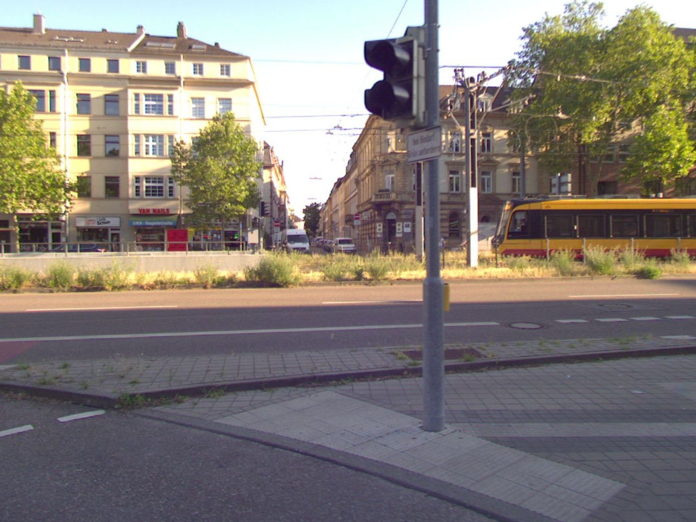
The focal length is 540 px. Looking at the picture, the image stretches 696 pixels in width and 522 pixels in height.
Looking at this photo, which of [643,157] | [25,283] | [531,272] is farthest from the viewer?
[643,157]

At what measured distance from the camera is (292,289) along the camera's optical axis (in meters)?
14.4

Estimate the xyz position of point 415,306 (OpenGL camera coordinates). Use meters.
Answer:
(1.40, -0.92, -11.46)

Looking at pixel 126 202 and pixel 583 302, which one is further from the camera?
pixel 126 202

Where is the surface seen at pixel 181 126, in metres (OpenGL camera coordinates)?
(-14.28, 11.14, -45.96)

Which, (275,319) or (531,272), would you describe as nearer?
(275,319)

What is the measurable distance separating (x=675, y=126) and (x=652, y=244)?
33.3 ft

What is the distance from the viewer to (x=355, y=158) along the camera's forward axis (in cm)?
7474

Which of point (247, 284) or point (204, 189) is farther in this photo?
point (204, 189)

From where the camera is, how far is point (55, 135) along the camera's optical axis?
144ft

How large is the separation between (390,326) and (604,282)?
10117 millimetres

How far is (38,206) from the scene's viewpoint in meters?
37.3

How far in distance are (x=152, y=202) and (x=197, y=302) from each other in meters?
36.0

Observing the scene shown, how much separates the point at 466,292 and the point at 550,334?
5772 millimetres

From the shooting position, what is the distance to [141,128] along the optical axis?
44853mm

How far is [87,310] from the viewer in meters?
10.8

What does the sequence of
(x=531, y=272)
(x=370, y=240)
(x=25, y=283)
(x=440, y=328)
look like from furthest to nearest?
(x=370, y=240) → (x=531, y=272) → (x=25, y=283) → (x=440, y=328)

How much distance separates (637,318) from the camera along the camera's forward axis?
968 cm

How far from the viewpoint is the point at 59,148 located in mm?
43975

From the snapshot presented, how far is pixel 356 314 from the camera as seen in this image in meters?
10.4

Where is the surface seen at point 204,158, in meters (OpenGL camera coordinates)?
(-10.62, 7.36, -39.88)

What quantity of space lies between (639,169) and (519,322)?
32.1 meters

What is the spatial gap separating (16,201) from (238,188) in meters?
15.6
